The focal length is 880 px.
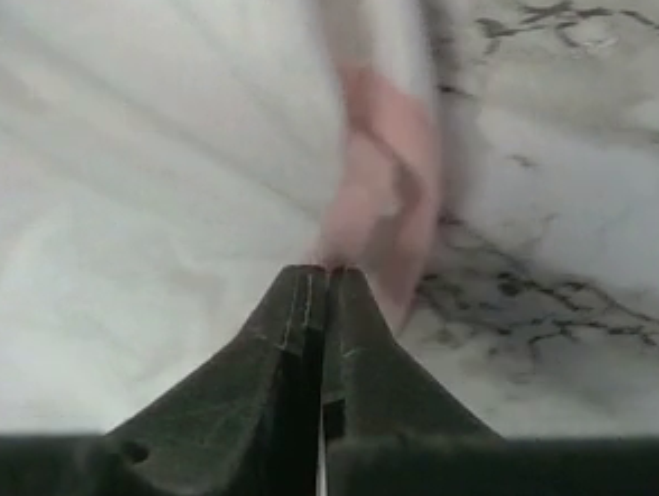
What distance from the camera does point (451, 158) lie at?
147mm

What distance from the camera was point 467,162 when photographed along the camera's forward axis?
0.15 meters

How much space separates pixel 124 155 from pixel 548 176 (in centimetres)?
8.3

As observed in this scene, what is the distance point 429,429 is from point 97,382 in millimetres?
138

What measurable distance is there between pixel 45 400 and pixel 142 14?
10.1cm

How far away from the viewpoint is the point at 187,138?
0.539 ft

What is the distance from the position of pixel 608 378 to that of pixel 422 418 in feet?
0.26

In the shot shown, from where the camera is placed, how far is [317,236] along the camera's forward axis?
160mm

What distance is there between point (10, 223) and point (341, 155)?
86mm

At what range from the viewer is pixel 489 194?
146mm

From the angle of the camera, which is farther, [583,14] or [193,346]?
[193,346]

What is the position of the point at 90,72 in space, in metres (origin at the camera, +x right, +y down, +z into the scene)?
(-0.046, -0.034, 0.169)

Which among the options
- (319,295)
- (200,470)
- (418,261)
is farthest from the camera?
(418,261)

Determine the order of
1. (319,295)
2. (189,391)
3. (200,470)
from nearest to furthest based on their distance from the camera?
(200,470) < (189,391) < (319,295)

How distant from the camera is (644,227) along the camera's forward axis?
13.7cm

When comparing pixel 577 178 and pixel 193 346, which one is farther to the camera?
pixel 193 346

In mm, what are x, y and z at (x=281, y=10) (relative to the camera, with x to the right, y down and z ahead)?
(-8, -39, 143)

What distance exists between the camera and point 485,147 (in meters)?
0.14

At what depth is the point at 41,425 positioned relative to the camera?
0.22m

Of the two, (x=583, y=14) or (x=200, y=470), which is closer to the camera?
(x=200, y=470)

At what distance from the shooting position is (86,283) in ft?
0.63

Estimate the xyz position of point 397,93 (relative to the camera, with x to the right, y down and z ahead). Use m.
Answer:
(0.011, -0.025, 0.142)
